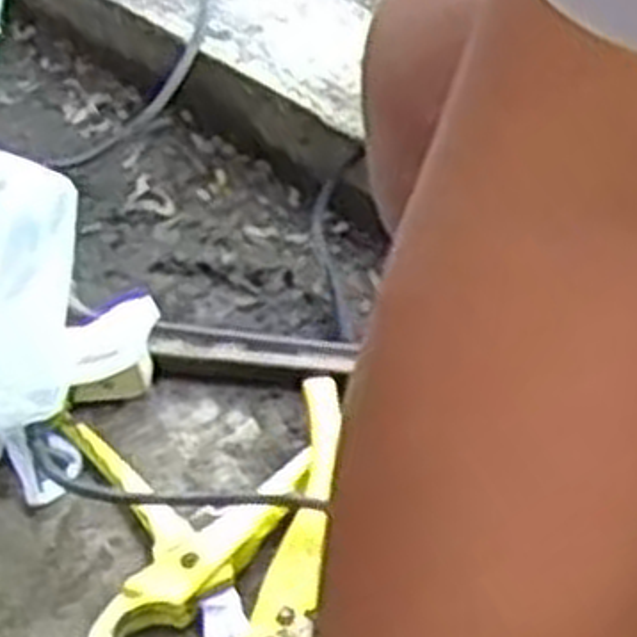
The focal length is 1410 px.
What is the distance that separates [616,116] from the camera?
0.281m

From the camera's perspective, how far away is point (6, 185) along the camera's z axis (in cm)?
71.8

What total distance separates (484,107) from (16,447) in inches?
19.34

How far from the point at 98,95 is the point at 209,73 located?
103mm

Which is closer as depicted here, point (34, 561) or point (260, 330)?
point (34, 561)

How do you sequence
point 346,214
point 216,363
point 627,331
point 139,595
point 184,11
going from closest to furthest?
1. point 627,331
2. point 139,595
3. point 216,363
4. point 346,214
5. point 184,11

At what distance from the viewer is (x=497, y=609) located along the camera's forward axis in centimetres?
32.7

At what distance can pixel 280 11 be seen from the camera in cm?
96.1

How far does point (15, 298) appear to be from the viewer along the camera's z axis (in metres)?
0.702

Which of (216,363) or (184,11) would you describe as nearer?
(216,363)

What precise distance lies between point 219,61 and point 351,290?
8.00 inches

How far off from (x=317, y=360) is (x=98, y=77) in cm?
35.0

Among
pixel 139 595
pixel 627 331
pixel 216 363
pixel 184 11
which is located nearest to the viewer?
pixel 627 331

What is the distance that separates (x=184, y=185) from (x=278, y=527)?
0.302 metres

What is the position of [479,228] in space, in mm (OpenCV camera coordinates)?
(34, -19, 301)

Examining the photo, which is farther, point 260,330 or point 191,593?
point 260,330

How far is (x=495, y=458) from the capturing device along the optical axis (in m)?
0.312

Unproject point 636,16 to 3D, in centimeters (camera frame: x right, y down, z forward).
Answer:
(5.7, -5.4, 25.8)

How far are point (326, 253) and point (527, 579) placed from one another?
21.97 inches

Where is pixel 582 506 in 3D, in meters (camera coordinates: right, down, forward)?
(0.059, 0.042, 0.318)

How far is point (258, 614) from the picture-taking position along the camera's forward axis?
0.657 metres

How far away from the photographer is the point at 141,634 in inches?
26.57

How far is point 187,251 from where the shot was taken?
0.887 meters
